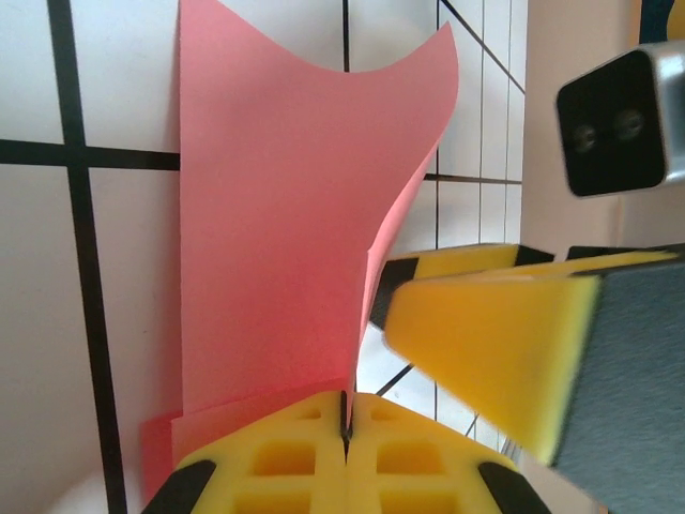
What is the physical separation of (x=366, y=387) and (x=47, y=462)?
12.7 cm

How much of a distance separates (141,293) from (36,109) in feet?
0.13

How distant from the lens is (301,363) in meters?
0.11

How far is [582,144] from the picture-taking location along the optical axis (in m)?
0.15

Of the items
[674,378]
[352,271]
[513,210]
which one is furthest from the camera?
[513,210]

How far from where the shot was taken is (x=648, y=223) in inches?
19.89

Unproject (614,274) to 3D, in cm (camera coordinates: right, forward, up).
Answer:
(4.9, 7.5, -0.3)

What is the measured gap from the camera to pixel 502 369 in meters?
0.08

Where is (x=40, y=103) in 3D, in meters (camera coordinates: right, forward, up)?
(-0.053, 0.074, 0.027)

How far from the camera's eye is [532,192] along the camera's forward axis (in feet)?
1.81

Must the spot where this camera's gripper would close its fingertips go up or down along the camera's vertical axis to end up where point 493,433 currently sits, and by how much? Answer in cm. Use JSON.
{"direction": "down", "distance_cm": 14.6}

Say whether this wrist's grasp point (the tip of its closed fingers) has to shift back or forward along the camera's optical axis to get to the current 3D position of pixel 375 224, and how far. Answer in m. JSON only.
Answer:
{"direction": "forward", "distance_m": 0.039}

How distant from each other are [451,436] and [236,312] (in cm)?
6.1

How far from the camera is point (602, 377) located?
2.99 inches

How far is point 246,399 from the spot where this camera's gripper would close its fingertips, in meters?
0.03

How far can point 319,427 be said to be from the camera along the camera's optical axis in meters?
0.07

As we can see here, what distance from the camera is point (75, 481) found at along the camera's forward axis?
83 mm

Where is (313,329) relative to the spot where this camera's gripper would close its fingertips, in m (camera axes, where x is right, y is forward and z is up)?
(-0.009, 0.023, 0.015)

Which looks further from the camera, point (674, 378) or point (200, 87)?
point (200, 87)

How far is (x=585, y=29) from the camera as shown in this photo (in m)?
0.50

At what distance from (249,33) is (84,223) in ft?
0.22

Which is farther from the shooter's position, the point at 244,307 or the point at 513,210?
the point at 513,210

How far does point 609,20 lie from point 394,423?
60.5cm

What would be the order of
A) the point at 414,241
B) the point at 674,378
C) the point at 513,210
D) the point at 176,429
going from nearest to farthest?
the point at 674,378 → the point at 176,429 → the point at 414,241 → the point at 513,210

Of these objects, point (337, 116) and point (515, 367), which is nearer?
point (515, 367)

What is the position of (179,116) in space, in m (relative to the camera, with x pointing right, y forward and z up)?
(-0.037, 0.098, 0.033)
